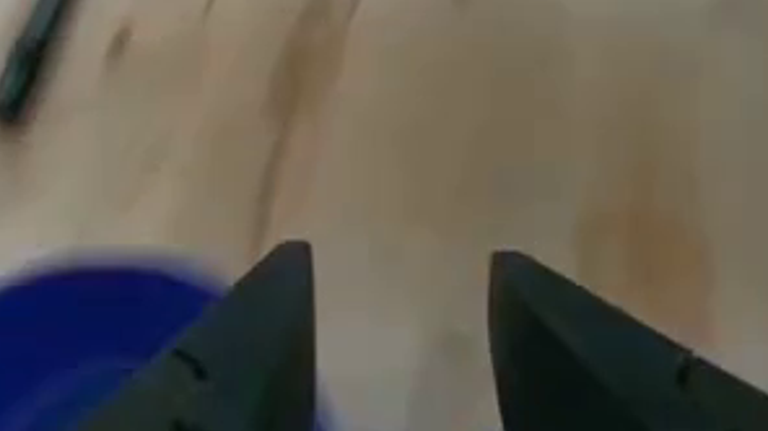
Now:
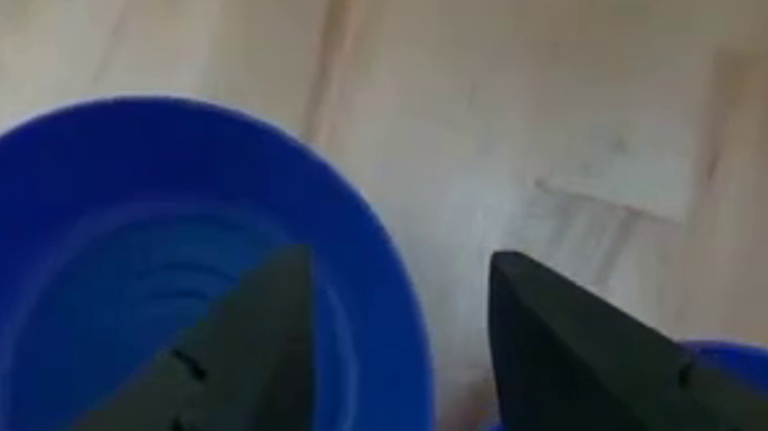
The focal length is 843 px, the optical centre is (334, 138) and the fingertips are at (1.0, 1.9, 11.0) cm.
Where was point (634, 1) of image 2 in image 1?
[506, 176]
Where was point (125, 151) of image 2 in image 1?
[84, 321]
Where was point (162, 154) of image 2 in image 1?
[115, 322]
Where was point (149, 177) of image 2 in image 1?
[103, 344]
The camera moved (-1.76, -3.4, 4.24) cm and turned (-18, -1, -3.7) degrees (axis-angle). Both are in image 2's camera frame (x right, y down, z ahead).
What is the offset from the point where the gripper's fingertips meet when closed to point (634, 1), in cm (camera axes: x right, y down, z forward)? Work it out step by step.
In image 1: (506, 176)
Lens distortion: small
Without the rotation = (506, 176) rotated by (18, 1, 3.7) degrees = (534, -82)
Disparity in x = 534 - 634 = -100 px
Pixels from centre = 534 - 334 = 200 px
Depth = (focal length * move right - pixels from centre * move ahead) / disparity = (843 * (-1.76) - 200 * 4.24) / (-100) = (-1483.68 - 848) / (-100) = -2331.68 / (-100) = 23.3 cm
Right of the camera = (x - centre x) * depth / focal length = (634 - 334) * 23.3 / 843 = 8.3 cm
Down from the camera = (y - centre y) * depth / focal length = (1 - 138) * 23.3 / 843 = -3.8 cm
Offset = (right, down, depth) - fingertips = (8.3, -3.8, 23.3) - (1.0, 1.9, 11.0) = (7.3, -5.7, 12.3) cm
Between the fingers? no
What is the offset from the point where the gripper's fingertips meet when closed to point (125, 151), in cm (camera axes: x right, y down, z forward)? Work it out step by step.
In image 1: (84, 321)
Lens distortion: small
Without the rotation = (84, 321) rotated by (18, 1, 3.7) degrees = (101, 37)
Disparity in y = 37 - 151 = -114 px
Pixels from centre = 37 - 138 = -101 px
Depth = (focal length * move down - pixels from centre * move ahead) / disparity = (843 * (-3.4) - (-101) * 4.24) / (-114) = (-2866.2 - (-428.24)) / (-114) = -2437.96 / (-114) = 21.4 cm
Right of the camera = (x - centre x) * depth / focal length = (125 - 334) * 21.4 / 843 = -5.3 cm
Down from the camera = (y - centre y) * depth / focal length = (151 - 138) * 21.4 / 843 = 0.3 cm
Offset = (right, down, depth) - fingertips = (-5.3, 0.3, 21.4) - (1.0, 1.9, 11.0) = (-6.3, -1.6, 10.4) cm
Between the fingers? no
